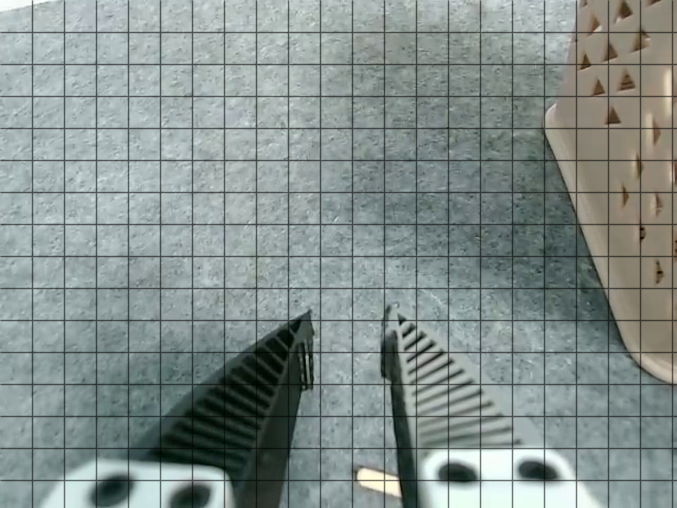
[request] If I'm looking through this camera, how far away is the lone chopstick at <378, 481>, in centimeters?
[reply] Around 16.0 centimetres
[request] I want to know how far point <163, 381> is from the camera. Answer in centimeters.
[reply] Around 19.6 centimetres
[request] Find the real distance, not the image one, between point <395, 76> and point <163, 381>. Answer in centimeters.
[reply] Around 19.7 centimetres
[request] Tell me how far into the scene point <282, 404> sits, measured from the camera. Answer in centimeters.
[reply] Around 10.2 centimetres
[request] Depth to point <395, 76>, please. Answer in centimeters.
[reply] Around 26.8 centimetres
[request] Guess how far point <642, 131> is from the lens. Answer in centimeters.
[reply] Around 14.8 centimetres
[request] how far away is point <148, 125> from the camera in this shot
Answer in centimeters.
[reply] Around 28.3 centimetres
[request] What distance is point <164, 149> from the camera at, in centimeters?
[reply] Around 27.0 centimetres
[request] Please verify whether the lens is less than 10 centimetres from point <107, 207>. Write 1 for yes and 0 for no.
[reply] 0
